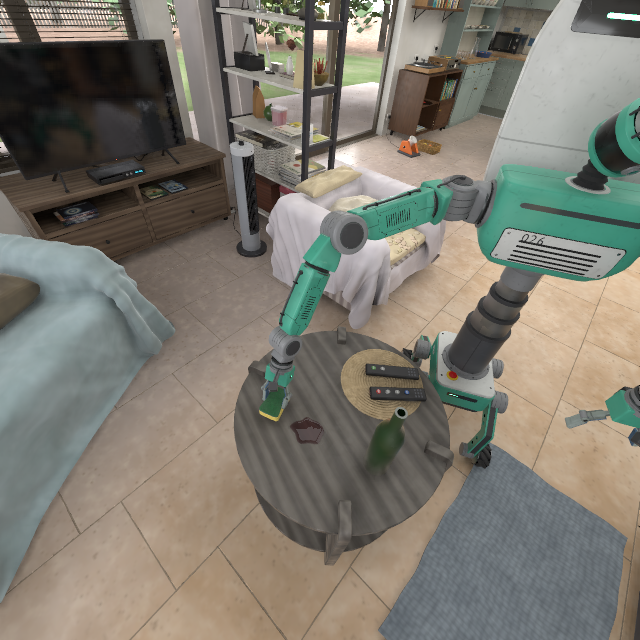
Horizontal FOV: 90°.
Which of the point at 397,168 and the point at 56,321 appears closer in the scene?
the point at 56,321

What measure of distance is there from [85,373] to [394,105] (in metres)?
5.086

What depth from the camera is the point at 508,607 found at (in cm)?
112.6

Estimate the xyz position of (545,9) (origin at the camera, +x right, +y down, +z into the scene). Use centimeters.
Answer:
(363.3, -500.3, 513.8)

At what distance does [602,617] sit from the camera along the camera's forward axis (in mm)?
1121

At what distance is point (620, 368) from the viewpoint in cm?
194.0

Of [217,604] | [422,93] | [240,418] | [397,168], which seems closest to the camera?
[240,418]

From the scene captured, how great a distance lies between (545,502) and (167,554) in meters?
1.547

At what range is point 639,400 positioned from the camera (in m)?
0.632

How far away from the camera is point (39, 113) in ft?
5.515

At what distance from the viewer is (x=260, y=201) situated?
2729 mm

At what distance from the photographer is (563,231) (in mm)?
824

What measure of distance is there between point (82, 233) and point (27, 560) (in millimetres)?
1729

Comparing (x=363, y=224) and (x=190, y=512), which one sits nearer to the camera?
(x=363, y=224)

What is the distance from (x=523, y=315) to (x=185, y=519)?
2316 mm

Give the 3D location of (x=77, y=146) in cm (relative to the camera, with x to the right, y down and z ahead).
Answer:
(-142.1, -101.6, 186.8)

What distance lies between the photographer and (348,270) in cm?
185.6

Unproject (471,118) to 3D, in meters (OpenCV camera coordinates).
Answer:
(2.808, -3.735, 5.911)

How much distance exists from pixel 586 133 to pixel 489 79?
20.792 ft

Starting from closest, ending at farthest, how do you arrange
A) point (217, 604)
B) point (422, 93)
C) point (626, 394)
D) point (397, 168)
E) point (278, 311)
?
1. point (626, 394)
2. point (217, 604)
3. point (278, 311)
4. point (397, 168)
5. point (422, 93)

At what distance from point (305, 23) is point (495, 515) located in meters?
2.495

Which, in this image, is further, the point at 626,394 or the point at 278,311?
the point at 278,311

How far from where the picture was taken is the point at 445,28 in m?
4.653
